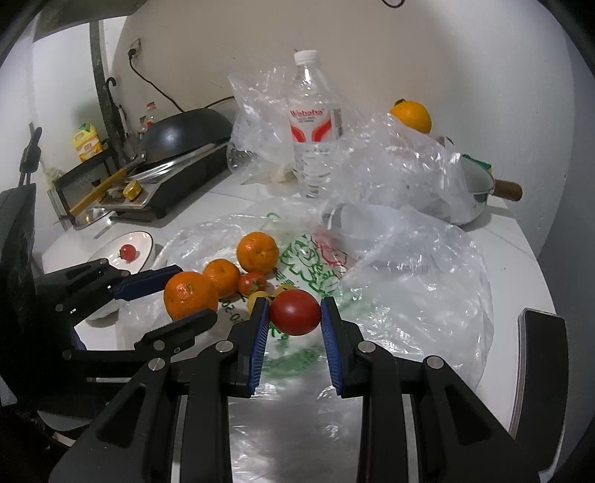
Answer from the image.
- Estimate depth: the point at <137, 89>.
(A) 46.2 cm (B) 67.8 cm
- B
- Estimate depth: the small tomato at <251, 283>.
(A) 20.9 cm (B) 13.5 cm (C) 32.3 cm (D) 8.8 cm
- A
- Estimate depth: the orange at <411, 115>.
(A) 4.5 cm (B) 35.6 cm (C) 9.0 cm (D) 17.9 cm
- B
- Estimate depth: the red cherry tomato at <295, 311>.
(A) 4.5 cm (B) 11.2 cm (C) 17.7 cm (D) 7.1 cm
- B
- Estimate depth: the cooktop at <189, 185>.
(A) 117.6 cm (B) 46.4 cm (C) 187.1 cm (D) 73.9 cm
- B
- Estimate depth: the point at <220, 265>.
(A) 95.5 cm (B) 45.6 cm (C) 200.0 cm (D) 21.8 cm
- D
